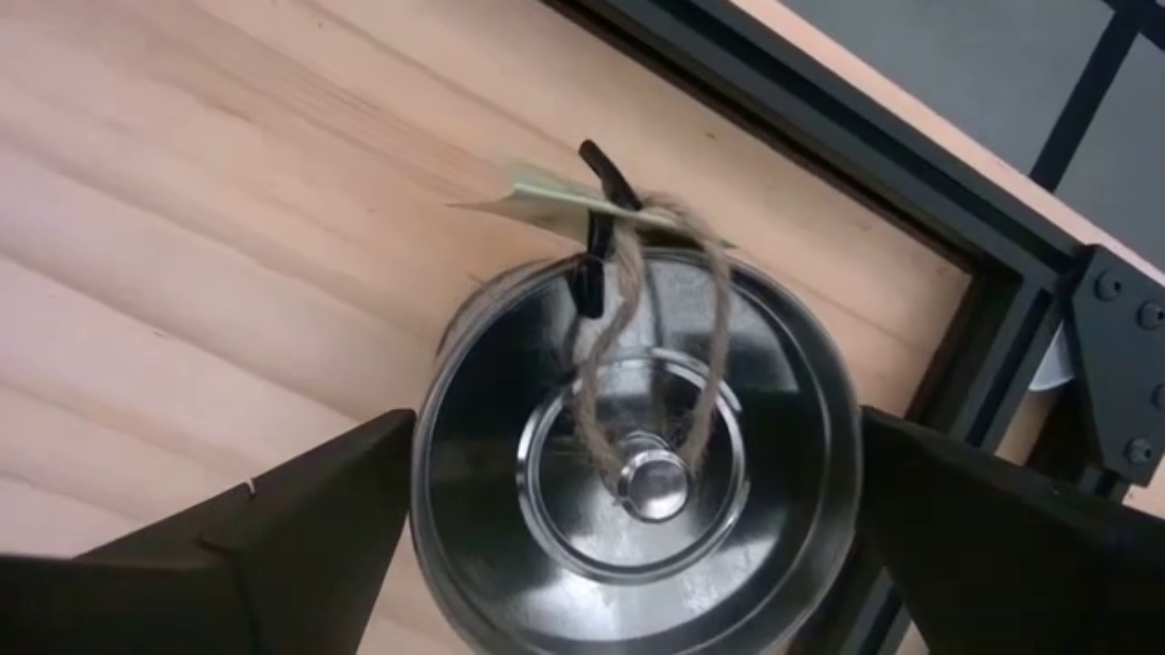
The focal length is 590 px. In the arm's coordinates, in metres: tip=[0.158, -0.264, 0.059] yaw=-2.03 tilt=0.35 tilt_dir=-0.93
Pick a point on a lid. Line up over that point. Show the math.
Lid: pixel (661, 557)
Spot straight below the gripper: (633, 431)
Gap right in the picture ≈ 0.002 m
Gap up in the picture ≈ -0.019 m
Picture right, in the arm's axes = (cos(yaw), sin(yaw)) = (cos(-2.03), sin(-2.03)) = (-0.443, -0.896)
Picture up, in the arm's axes = (-sin(yaw), cos(yaw)) = (0.896, -0.443)
Move = gap right × picture right + gap up × picture up = 0.002 × (-0.443, -0.896) + (-0.019) × (0.896, -0.443) = (-0.018, 0.007) m
Target = tip + move = (0.158, -0.264) + (-0.018, 0.007) = (0.140, -0.257) m
Length of the move = √((-0.018)² + 0.007²) = 0.019 m
Already lined up (within 0.02 m)? 0.019 < 0.02, so yes
